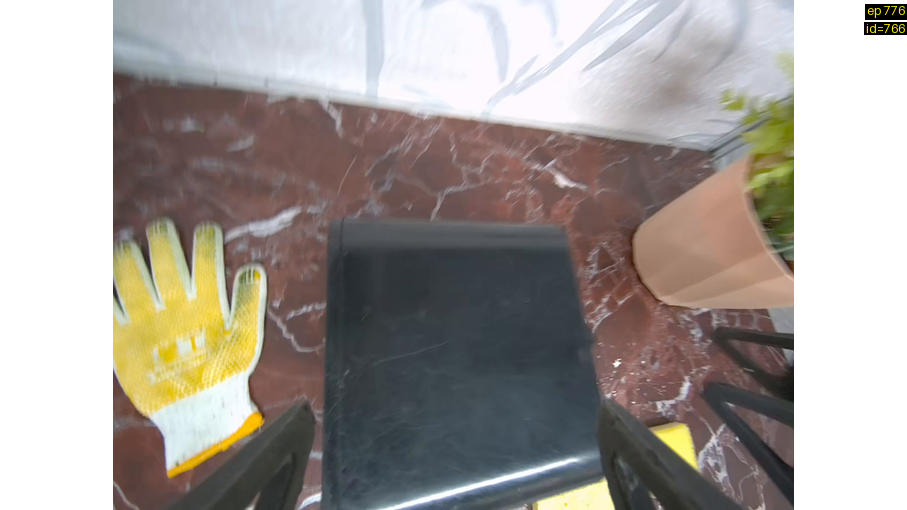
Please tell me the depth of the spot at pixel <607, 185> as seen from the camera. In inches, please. 21.3 inches
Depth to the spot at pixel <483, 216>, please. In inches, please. 17.4 inches
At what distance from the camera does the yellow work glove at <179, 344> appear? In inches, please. 11.3 inches
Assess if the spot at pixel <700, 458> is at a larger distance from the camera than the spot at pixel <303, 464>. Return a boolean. true
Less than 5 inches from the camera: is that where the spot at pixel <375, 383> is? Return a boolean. false
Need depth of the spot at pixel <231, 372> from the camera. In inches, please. 11.6 inches
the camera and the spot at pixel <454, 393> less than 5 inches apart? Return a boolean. false
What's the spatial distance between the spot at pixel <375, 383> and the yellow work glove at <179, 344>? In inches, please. 10.2 inches
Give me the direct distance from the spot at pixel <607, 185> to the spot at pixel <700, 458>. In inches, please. 17.0 inches
